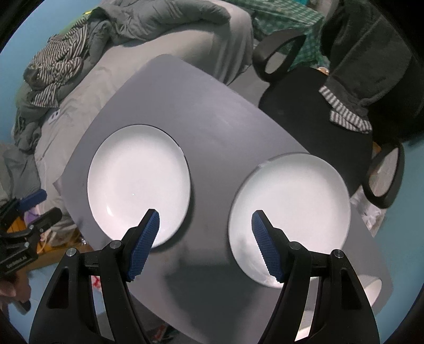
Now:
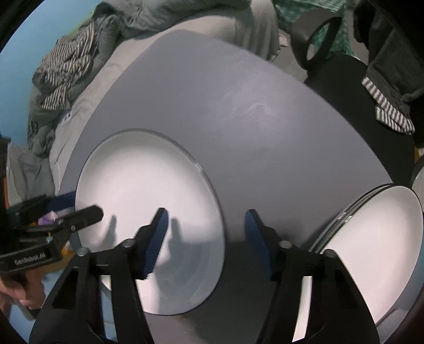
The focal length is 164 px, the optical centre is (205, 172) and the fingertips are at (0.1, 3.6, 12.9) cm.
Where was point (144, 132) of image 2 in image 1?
[143, 125]
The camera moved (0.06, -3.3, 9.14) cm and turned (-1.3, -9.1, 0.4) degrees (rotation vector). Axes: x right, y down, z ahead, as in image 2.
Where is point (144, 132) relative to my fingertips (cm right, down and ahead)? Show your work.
In image 1: (143, 125)
Lens distortion: too large to triangulate
Estimated depth ≈ 12.1 cm
Right of the camera ≈ -4.8 cm
Down from the camera ≈ -3.1 cm
Offset = (right, down, depth) − fingertips = (-4.8, -3.1, 12.1) − (0.1, 3.6, 12.9) = (-4.9, -6.7, -0.8) cm
Would closing now pinch that exact spot? no
